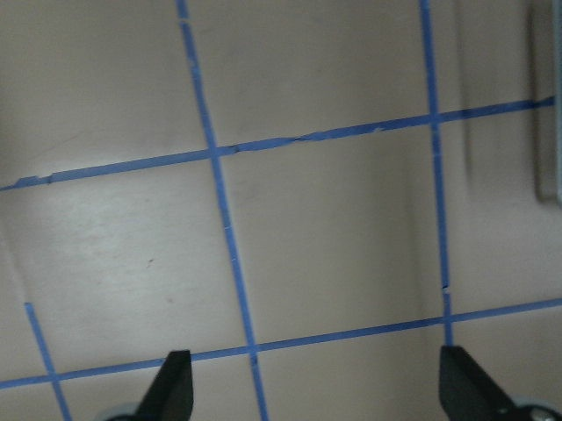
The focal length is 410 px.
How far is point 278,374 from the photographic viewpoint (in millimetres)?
504

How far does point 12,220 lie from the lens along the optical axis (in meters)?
0.448

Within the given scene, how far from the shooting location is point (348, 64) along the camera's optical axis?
1.372 feet

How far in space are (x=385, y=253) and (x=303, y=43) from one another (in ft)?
0.807

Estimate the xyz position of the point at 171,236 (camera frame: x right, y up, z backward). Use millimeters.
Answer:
(-124, -29, -457)

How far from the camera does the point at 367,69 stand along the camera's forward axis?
42.0cm

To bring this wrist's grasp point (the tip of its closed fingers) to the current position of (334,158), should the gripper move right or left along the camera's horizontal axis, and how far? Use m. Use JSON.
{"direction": "right", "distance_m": 0.044}

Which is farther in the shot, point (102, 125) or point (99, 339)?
point (99, 339)

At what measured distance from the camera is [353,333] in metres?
0.493

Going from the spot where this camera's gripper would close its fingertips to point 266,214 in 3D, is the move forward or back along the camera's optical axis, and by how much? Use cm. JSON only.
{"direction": "forward", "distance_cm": 29.4}

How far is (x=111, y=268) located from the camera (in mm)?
465

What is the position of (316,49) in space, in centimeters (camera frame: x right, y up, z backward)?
(3.4, 16.3, -41.4)

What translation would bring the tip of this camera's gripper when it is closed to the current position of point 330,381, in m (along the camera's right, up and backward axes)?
(0.048, -0.156, -0.348)

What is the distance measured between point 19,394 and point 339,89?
528 millimetres

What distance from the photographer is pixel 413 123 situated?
1.425ft

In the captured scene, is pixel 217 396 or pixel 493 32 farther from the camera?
pixel 217 396

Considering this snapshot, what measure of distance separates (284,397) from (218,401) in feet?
0.274

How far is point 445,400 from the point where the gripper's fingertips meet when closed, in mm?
49

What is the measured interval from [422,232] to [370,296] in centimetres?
9.7

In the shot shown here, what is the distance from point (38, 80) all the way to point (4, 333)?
0.298 metres

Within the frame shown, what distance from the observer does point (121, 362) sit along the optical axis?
1.621 ft

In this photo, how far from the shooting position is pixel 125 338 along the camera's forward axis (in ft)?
1.596

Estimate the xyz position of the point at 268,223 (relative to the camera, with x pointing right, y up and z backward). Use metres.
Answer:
(-0.016, -0.014, -0.457)

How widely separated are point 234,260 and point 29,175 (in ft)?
0.782

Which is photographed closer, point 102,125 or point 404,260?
point 102,125
